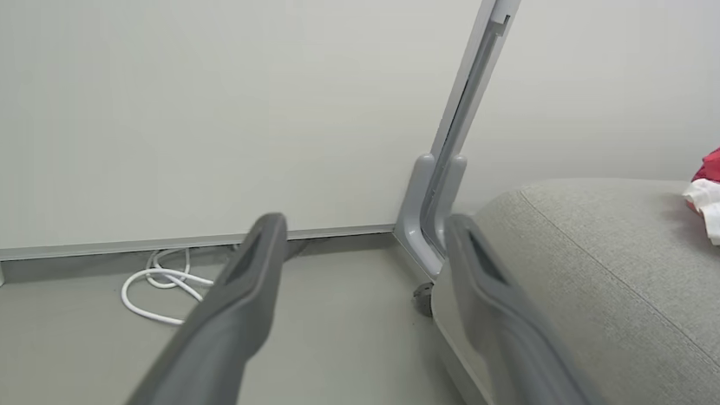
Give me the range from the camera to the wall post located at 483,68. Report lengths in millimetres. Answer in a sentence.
From where the picture was taken, the wall post located at 483,68 is about 723 mm away.
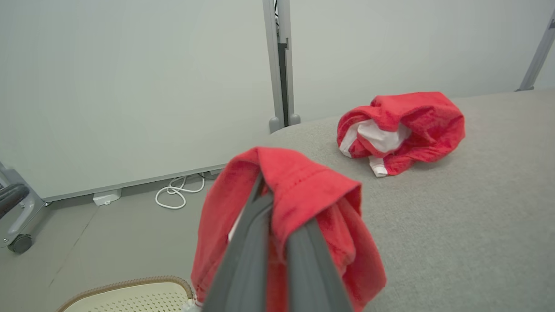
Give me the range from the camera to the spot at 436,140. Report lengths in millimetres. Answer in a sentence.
From where the picture was taken, the spot at 436,140 is about 316 mm away.
